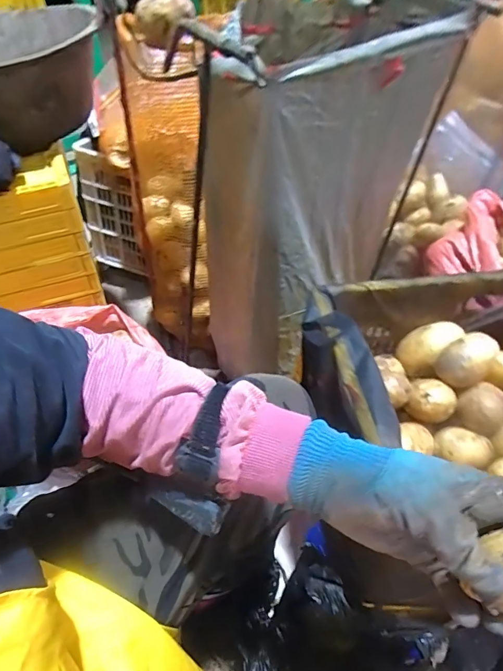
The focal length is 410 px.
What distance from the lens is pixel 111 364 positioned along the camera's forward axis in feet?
1.00

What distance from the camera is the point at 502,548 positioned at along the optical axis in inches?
9.29

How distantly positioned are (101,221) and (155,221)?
39.9 centimetres

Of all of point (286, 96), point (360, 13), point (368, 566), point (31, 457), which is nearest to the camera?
point (31, 457)

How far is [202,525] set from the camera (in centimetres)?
30.8

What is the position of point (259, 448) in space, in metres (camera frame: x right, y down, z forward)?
(0.004, 0.084, 0.282)

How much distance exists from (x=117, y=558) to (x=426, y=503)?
11.25 inches

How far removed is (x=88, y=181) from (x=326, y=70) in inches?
34.80

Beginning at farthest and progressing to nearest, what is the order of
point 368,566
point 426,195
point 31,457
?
point 426,195 > point 368,566 > point 31,457

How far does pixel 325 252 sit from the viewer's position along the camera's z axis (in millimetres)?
710

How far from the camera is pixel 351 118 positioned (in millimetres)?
622

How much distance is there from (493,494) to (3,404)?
30.0 cm

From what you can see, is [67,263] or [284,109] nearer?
[284,109]

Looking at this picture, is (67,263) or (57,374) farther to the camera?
(67,263)

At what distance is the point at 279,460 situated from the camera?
0.28 m

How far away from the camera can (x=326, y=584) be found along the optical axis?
477mm

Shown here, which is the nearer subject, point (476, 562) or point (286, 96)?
point (476, 562)

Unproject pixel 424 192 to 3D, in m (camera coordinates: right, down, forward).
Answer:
(0.420, -0.320, 1.209)

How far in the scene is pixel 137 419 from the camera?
287mm

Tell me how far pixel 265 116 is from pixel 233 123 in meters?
0.07

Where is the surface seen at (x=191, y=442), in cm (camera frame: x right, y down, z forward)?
(-4.5, 8.3, 29.0)

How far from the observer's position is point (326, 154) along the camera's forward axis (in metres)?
0.64

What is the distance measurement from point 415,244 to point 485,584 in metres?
1.02
